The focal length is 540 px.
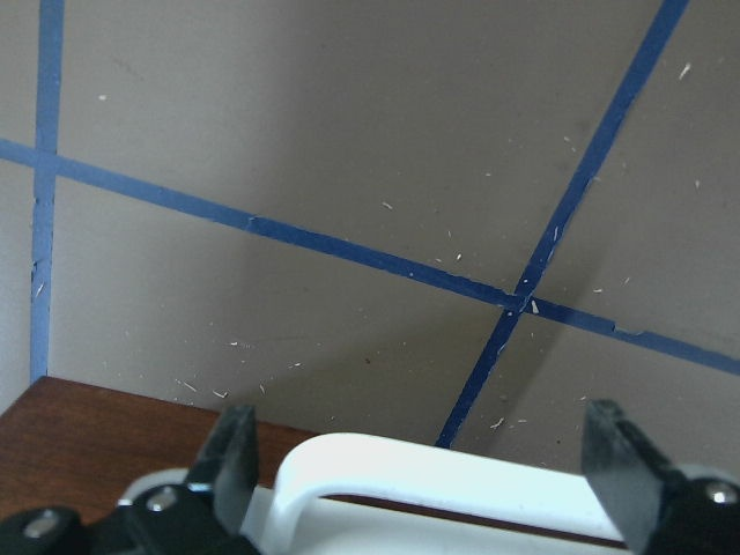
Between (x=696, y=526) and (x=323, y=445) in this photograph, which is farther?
(x=323, y=445)

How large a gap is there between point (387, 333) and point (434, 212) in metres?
0.073

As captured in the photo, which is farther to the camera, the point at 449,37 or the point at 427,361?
the point at 427,361

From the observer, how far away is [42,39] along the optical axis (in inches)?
8.98

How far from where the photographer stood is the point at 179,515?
9.3 centimetres

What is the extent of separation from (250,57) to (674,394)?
28.4 cm

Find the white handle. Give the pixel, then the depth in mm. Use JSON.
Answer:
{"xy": [380, 468], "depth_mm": 154}

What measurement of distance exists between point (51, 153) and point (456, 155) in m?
0.188

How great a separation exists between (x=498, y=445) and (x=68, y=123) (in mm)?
286

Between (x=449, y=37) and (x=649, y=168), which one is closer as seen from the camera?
(x=449, y=37)

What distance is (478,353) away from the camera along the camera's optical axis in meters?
0.296

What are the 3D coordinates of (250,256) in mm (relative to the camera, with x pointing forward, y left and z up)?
(273, 65, 10)

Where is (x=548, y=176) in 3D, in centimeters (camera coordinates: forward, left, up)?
(24.9, -7.8, 4.6)

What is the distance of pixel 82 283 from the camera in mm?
283

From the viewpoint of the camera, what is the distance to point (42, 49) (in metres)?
0.230

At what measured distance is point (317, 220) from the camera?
26.2 cm

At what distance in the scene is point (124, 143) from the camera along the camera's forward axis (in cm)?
24.8

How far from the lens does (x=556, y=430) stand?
1.048 feet
